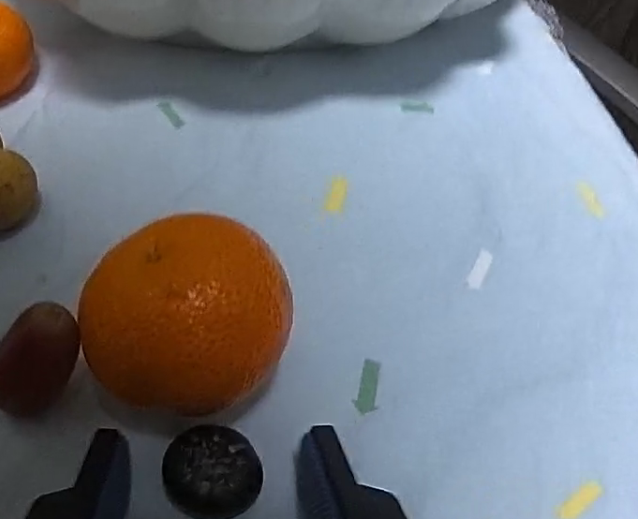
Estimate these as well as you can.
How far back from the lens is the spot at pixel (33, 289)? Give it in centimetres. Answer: around 14.4 centimeters
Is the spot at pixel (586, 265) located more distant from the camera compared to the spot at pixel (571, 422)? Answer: yep
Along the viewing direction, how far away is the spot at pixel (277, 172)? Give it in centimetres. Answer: around 18.2 centimeters
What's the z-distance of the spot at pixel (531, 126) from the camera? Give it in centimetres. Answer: around 21.4 centimeters
